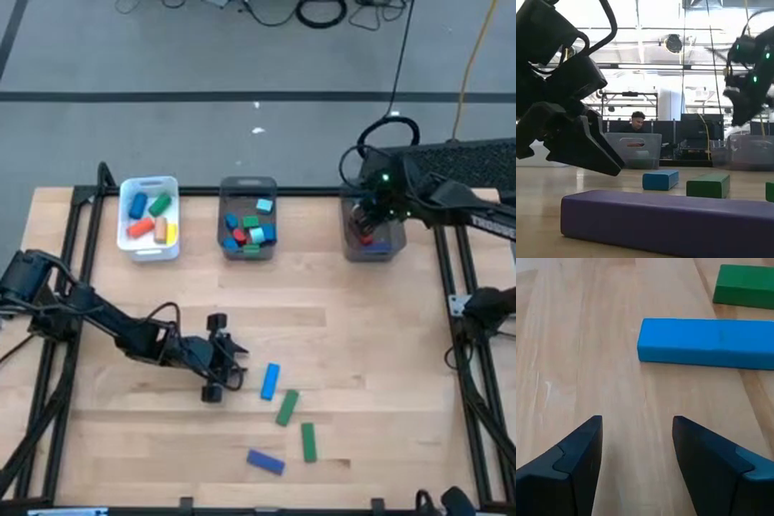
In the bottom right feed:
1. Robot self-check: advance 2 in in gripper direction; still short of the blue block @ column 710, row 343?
no
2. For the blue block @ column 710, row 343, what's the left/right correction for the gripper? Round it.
Maybe 4 cm to the right.
